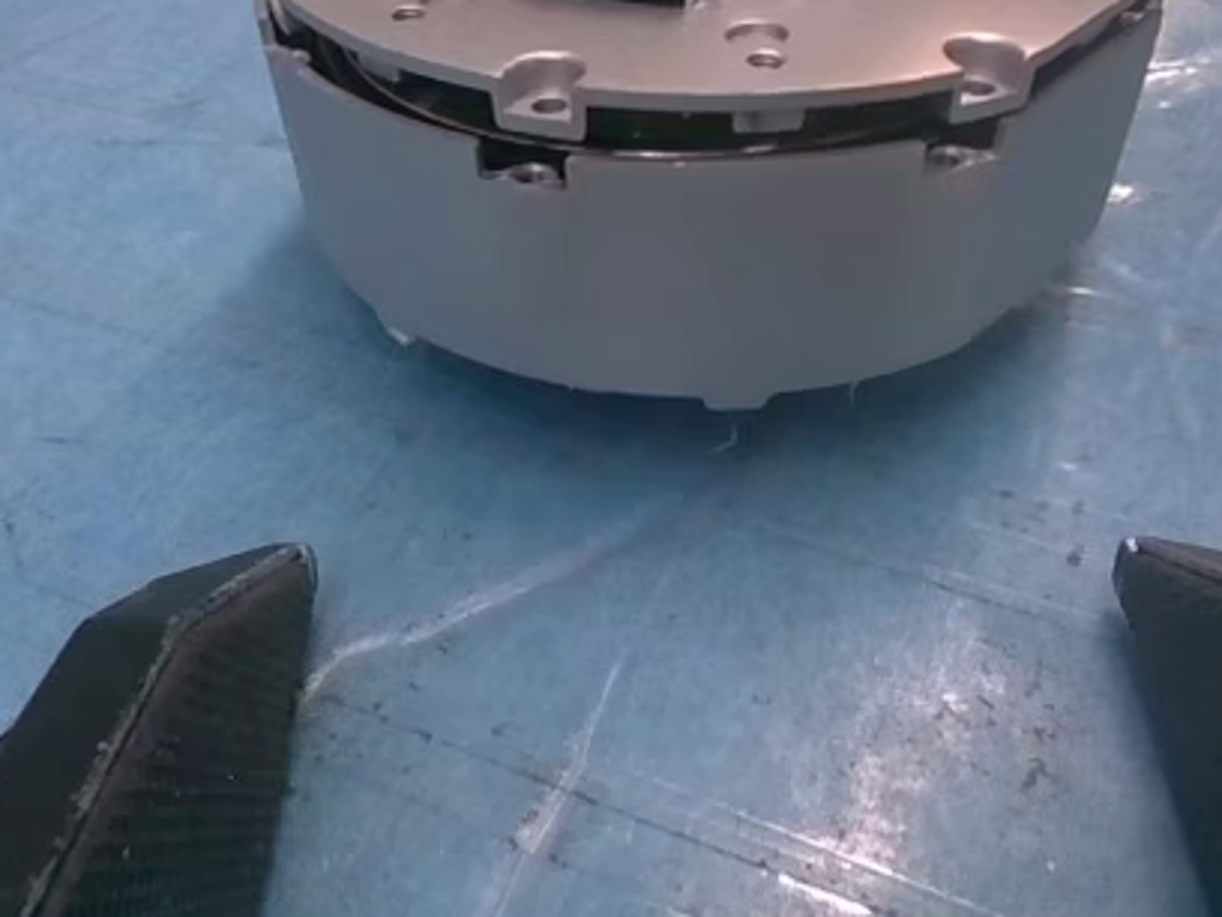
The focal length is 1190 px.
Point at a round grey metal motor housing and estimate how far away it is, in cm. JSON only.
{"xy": [723, 97], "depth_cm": 8.7}
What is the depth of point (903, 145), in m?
0.09
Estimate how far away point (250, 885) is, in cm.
8.7
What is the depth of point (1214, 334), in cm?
13.0
